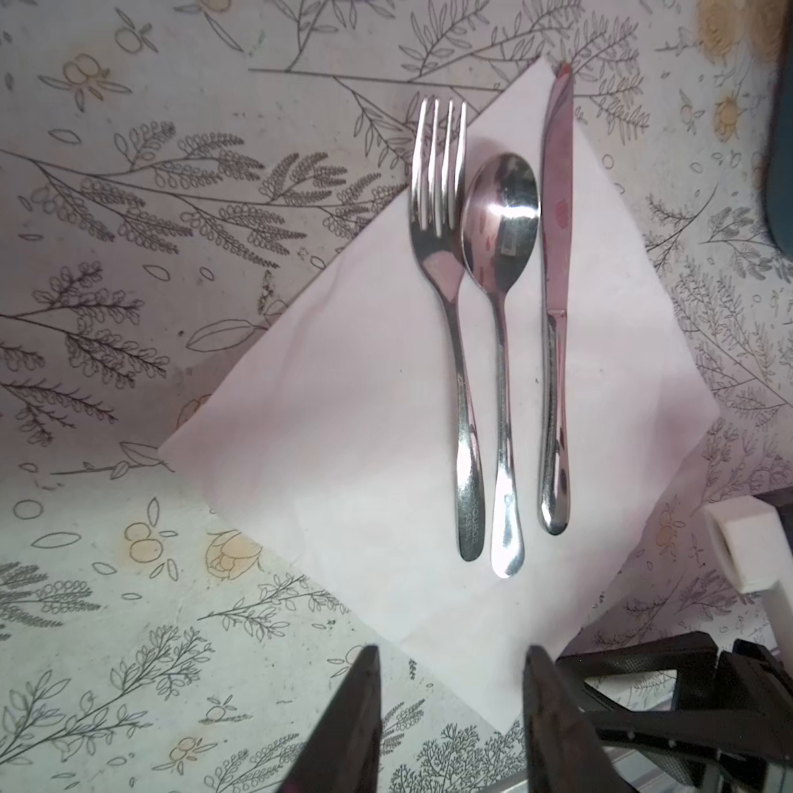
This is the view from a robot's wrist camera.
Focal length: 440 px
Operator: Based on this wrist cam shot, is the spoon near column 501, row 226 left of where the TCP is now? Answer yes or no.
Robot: no
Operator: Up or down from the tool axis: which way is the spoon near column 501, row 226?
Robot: up
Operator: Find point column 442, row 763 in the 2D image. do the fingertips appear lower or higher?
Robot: higher
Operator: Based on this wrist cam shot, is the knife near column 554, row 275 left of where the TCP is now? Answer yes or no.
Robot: no
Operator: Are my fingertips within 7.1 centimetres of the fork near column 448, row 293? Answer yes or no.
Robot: no
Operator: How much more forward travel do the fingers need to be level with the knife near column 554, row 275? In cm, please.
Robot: 13.5
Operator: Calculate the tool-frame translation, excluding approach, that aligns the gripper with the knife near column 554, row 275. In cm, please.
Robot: right by 4.5 / up by 5.2
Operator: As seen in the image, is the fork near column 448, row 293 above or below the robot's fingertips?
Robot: above
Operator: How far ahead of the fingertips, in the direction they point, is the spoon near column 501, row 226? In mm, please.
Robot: 117
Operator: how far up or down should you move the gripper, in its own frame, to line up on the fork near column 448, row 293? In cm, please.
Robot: up by 5.0
